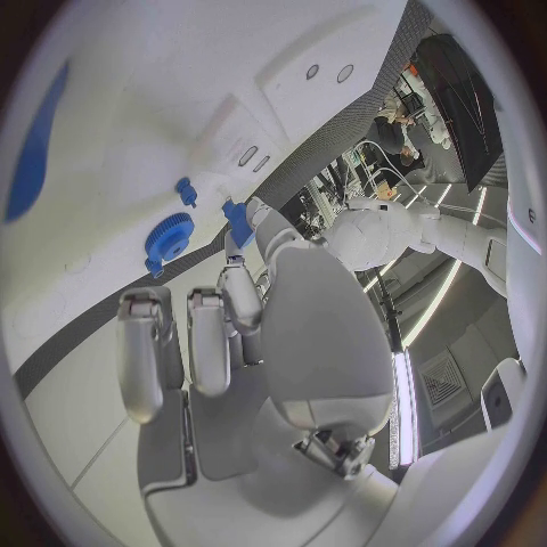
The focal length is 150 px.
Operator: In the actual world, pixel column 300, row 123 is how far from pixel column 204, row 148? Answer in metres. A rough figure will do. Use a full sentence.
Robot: Measured point to point, pixel column 300, row 123 and pixel column 204, row 148 are 0.12 m apart.
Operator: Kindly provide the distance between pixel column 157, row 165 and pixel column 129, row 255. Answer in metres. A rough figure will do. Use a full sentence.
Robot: The distance separating pixel column 157, row 165 and pixel column 129, row 255 is roughly 0.10 m.
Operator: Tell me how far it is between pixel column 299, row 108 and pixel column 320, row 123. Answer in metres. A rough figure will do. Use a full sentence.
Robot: From pixel column 299, row 108 to pixel column 320, row 123 it is 0.08 m.
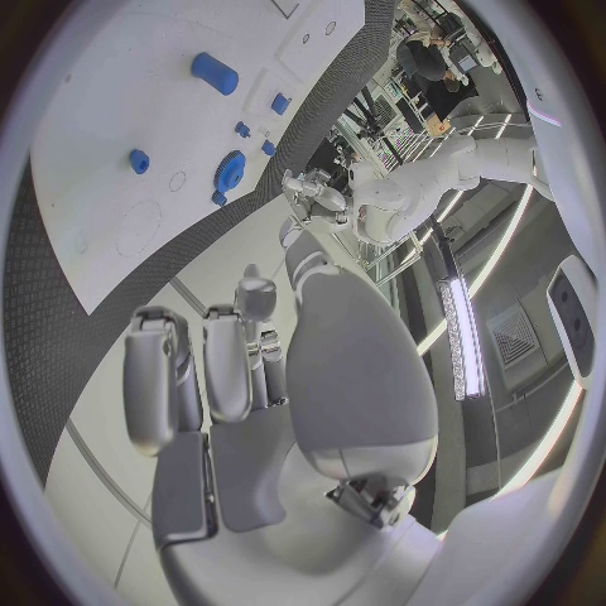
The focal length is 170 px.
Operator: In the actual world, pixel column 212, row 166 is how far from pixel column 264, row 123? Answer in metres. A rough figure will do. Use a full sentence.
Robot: Measured point to point, pixel column 212, row 166 and pixel column 264, row 123 are 0.11 m apart.
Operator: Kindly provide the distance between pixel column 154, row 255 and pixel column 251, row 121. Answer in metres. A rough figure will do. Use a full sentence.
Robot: The distance separating pixel column 154, row 255 and pixel column 251, row 121 is roughly 0.22 m.
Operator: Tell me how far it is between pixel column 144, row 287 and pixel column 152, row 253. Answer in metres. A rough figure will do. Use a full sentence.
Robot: From pixel column 144, row 287 to pixel column 152, row 253 it is 0.07 m.
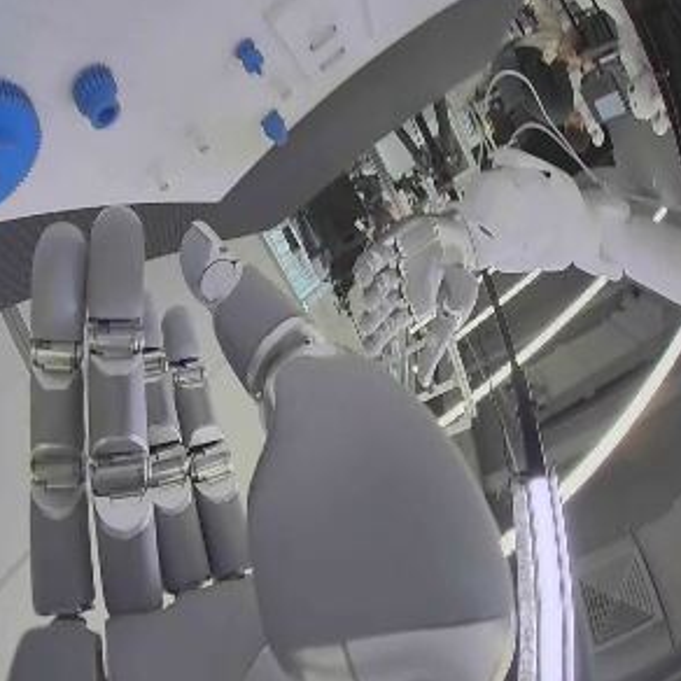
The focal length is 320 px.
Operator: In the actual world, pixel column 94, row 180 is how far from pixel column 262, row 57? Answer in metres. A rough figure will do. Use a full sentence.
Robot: Measured point to point, pixel column 94, row 180 and pixel column 262, row 57 are 0.14 m apart.
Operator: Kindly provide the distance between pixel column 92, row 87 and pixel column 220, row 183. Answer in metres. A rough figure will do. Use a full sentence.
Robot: The distance separating pixel column 92, row 87 and pixel column 220, row 183 is roughly 0.25 m.
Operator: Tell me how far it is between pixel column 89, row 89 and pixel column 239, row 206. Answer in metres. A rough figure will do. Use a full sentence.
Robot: From pixel column 89, row 89 to pixel column 239, row 206 it is 0.38 m.
